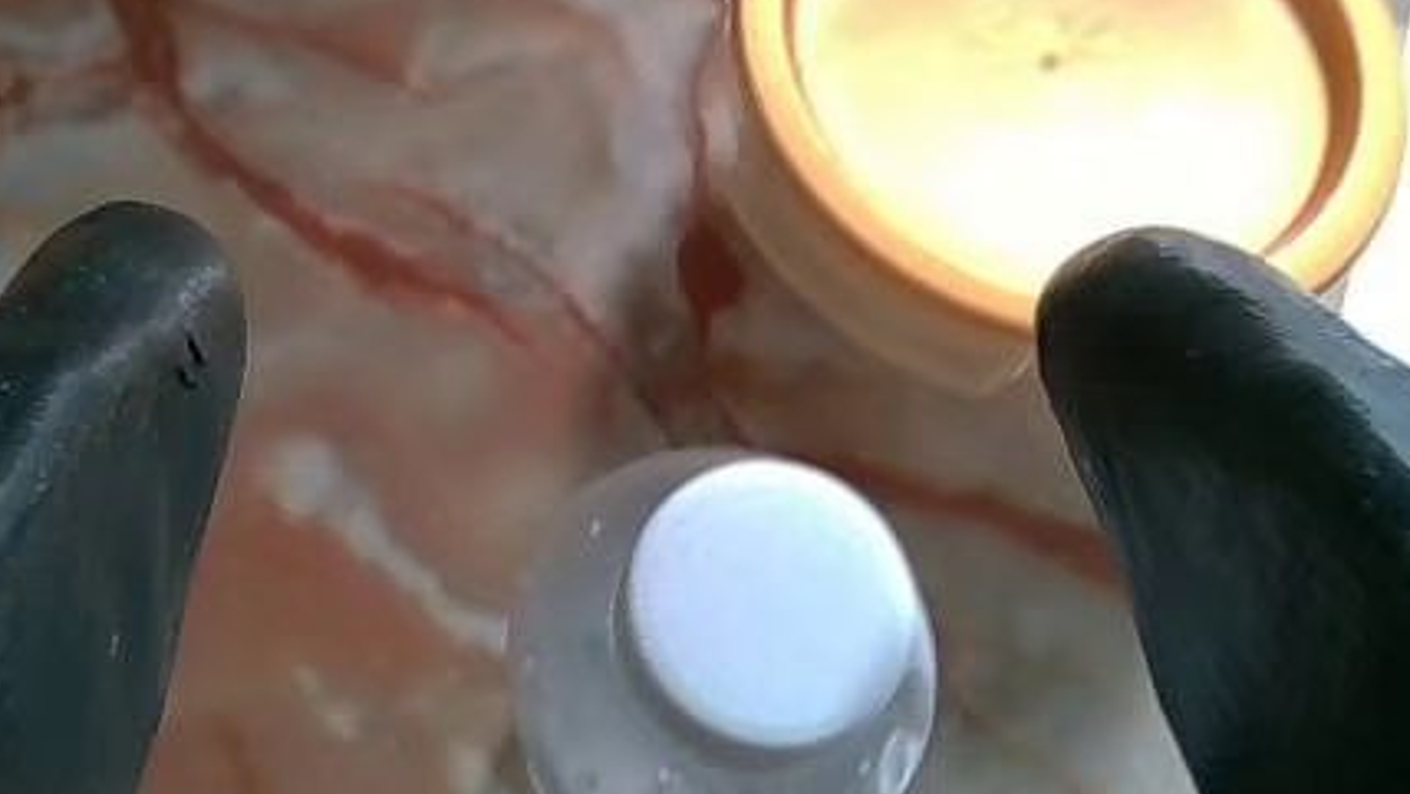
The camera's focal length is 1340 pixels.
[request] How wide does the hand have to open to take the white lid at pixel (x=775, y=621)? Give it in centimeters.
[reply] 3 centimeters.
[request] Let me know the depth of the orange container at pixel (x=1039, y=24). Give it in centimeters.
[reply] 26 centimeters.
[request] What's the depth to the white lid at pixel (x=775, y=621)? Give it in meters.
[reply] 0.13 meters.
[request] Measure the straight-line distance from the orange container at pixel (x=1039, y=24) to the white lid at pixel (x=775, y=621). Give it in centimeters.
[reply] 17 centimeters.
